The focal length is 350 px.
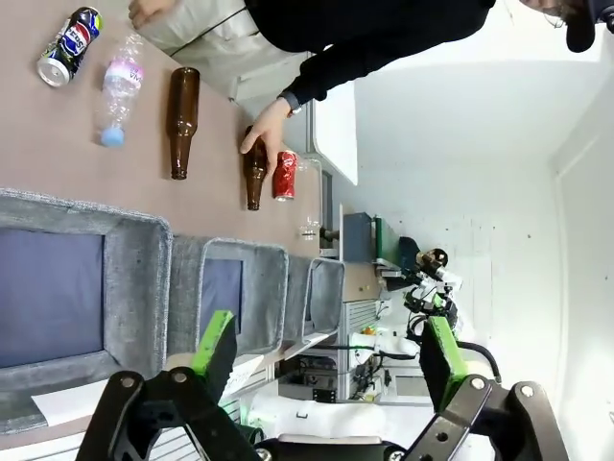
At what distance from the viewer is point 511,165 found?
10.357 feet

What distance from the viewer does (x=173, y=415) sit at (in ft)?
0.304

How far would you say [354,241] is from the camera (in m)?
2.194

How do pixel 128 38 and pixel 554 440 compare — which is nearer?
pixel 554 440

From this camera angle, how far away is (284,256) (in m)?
0.733

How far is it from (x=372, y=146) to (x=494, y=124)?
115.2 centimetres

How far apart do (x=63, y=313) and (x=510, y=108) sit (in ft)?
9.232

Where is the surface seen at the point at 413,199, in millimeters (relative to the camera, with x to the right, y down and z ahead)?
(1145, -389, 3593)

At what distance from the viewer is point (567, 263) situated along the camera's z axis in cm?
274.3

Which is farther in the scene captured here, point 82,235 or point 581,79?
point 581,79

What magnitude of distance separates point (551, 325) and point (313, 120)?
315.4 cm

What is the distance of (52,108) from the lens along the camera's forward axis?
0.344 m

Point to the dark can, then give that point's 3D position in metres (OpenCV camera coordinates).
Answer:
(70, 46), at (-0.296, -0.237, 0.317)

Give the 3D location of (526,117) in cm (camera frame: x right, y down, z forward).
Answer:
(176.3, -94.8, 229.9)

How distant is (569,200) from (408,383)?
7.620 ft

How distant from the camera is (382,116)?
2.604 meters

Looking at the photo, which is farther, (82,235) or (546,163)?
(546,163)

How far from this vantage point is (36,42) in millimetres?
302
